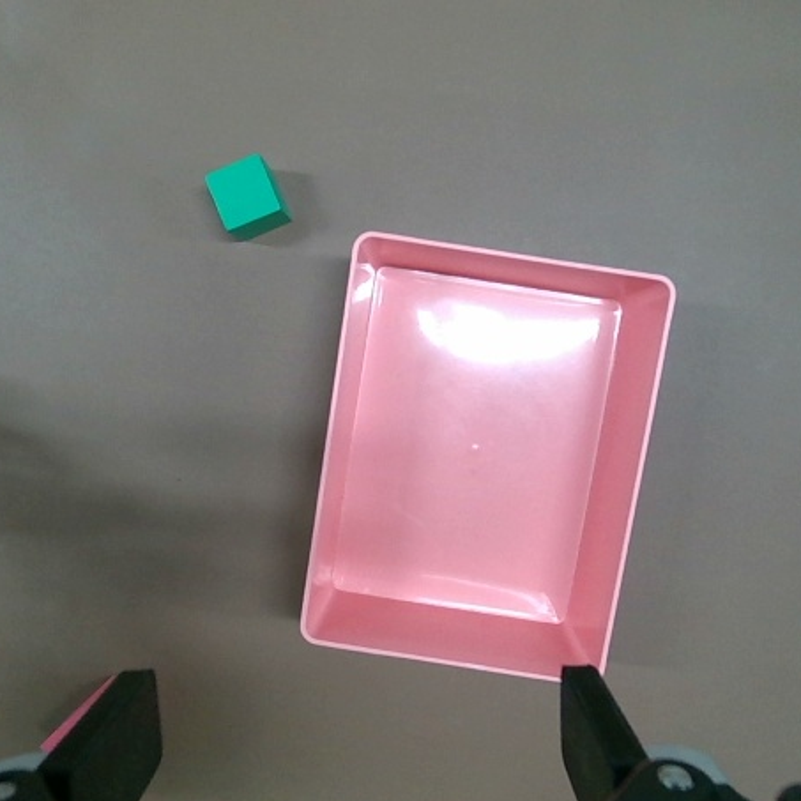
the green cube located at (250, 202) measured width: 52 millimetres
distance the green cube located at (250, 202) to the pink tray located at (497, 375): 255 millimetres
